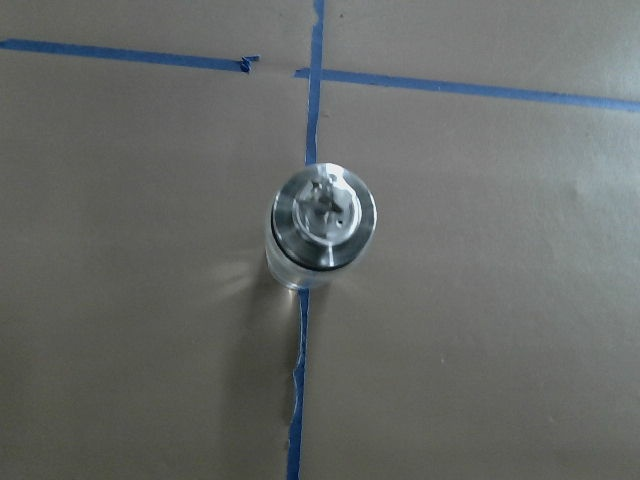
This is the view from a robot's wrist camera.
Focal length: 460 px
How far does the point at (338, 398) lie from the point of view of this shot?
378 mm.
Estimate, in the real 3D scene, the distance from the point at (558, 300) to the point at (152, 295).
350 mm.
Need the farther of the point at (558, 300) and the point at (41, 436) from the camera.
The point at (558, 300).
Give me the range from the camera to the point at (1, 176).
365 mm.
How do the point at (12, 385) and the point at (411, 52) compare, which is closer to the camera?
The point at (12, 385).
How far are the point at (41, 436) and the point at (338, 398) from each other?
227 mm.
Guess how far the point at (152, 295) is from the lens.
369 mm.
